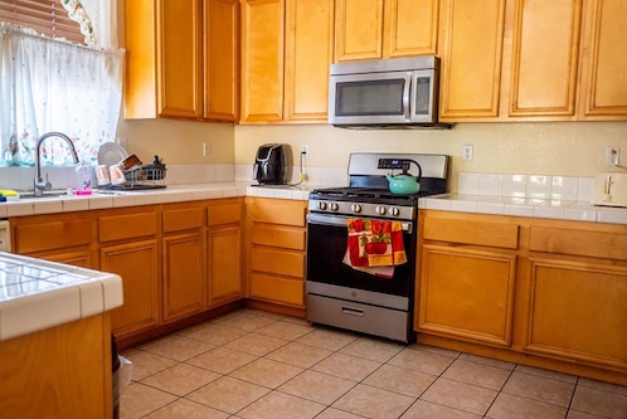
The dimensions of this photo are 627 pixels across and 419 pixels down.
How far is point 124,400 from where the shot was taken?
246cm

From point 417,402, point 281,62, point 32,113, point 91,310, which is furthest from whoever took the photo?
point 281,62

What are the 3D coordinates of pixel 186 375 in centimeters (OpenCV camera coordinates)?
(-64, 85, 276)

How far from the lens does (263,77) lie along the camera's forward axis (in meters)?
4.14

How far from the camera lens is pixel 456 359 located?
3107mm

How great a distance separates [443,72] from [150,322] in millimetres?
2335

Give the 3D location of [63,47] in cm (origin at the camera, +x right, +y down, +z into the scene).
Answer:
(-148, -96, 322)

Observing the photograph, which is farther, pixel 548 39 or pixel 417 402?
pixel 548 39

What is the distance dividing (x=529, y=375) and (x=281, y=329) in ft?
4.91

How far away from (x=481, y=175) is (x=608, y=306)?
1146 millimetres

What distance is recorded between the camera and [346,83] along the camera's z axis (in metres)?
3.66

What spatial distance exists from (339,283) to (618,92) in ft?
6.23

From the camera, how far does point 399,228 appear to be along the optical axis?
125 inches

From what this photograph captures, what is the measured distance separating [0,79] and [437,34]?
252 centimetres

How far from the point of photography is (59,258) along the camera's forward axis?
2.67 m

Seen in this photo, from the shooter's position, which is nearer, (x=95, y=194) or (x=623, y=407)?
(x=623, y=407)

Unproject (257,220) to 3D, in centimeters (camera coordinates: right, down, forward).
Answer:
(-39, 8, 381)

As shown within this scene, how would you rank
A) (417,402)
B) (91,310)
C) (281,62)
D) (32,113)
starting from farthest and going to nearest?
(281,62)
(32,113)
(417,402)
(91,310)

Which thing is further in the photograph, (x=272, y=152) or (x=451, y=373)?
(x=272, y=152)

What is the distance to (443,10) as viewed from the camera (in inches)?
133

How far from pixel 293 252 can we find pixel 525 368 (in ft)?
5.17

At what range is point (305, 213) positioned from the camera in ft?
11.8

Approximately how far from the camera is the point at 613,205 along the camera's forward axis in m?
2.98
